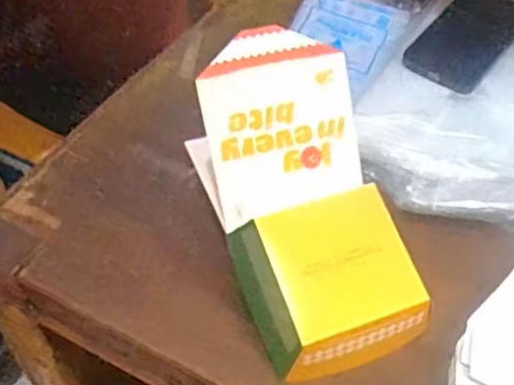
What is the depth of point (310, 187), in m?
0.448
